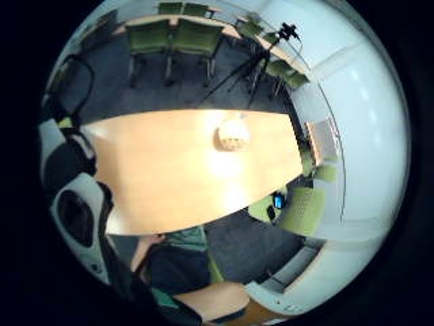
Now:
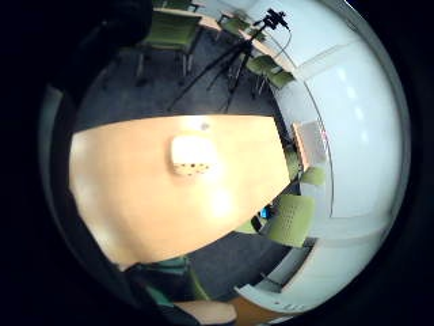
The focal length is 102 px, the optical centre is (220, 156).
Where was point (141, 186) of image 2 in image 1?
[196, 155]
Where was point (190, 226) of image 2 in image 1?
[227, 190]
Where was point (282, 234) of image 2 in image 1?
[294, 223]
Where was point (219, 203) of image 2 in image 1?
[248, 174]
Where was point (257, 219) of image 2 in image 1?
[272, 208]
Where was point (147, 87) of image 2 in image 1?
[175, 87]
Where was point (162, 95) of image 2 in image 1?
[189, 95]
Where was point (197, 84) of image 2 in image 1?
[222, 86]
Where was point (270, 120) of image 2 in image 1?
[286, 117]
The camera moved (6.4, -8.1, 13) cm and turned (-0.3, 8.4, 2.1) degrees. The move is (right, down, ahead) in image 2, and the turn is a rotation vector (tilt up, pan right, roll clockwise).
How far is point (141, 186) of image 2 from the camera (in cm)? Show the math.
Same point in image 1: (196, 155)
Lens distortion: too large to triangulate
Depth by eye ~ 21.7 cm
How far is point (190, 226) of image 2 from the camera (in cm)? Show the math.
Same point in image 1: (227, 190)
Lens distortion: too large to triangulate
Depth by eye ~ 26.5 cm
